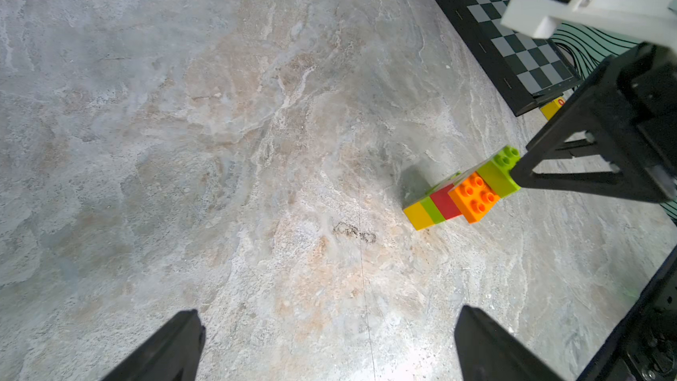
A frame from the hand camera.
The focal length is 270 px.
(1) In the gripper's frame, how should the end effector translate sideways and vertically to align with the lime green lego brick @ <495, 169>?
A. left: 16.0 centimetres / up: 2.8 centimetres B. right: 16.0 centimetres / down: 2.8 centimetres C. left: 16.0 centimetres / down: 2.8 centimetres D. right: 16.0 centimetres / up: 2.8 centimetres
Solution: B
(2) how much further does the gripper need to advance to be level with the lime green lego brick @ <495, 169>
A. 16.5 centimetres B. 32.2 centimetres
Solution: A
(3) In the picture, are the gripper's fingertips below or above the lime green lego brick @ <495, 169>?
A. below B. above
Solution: A
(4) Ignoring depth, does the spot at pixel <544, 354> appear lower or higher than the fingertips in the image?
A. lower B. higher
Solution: A
